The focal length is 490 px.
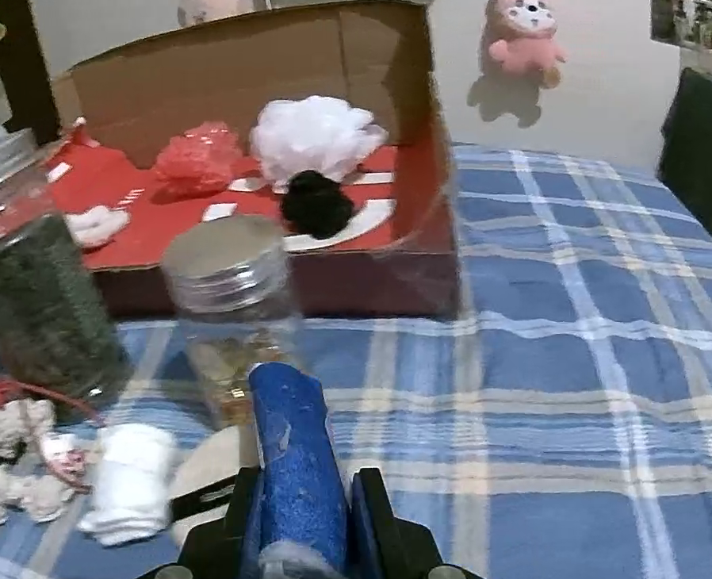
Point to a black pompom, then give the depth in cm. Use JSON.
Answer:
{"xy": [318, 207], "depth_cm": 30.1}

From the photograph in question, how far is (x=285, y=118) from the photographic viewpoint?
348 millimetres

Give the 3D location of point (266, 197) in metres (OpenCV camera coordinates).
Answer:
(-0.068, -0.071, 0.369)

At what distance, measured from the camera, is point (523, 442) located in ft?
0.545

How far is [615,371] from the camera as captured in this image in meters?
0.190

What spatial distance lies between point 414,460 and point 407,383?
1.57 inches

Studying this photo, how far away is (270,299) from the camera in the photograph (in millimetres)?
150

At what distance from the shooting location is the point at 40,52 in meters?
1.224

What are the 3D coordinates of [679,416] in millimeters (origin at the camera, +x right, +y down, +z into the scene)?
(136, 46, 166)

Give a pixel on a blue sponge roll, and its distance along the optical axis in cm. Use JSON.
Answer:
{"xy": [294, 473], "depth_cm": 10.7}

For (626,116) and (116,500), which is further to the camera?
(626,116)

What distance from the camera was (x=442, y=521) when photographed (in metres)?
0.143

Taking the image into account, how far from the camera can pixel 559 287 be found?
0.244m

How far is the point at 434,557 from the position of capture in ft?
0.270

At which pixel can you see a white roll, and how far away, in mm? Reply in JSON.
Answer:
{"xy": [132, 485], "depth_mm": 146}

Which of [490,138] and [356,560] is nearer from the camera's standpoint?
[356,560]

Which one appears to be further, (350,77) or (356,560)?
(350,77)

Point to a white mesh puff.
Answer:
(318, 139)

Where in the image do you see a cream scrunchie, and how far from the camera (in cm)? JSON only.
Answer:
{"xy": [1, 457], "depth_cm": 16.3}

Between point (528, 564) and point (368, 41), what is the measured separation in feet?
1.301

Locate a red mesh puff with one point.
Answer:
(199, 159)

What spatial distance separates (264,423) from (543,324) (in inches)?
5.86

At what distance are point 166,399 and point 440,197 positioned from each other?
14.5cm
